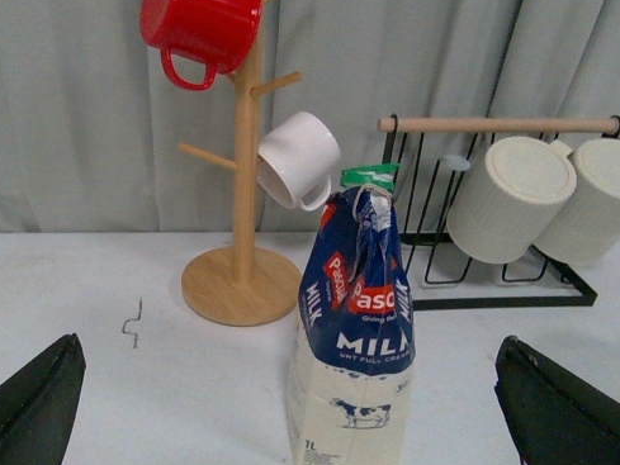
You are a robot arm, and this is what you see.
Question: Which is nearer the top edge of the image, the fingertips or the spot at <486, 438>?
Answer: The fingertips are closer to the top edge than the spot at <486, 438>.

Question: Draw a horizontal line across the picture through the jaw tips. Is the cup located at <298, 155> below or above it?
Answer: The cup located at <298, 155> appears above the jaw tips in the picture.

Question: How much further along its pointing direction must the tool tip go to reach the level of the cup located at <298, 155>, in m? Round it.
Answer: Roughly 0.35 meters ahead of the tips.

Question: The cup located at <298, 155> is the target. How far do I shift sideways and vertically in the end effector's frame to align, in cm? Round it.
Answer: The gripper should go 5 centimeters to the right and 9 centimeters down.

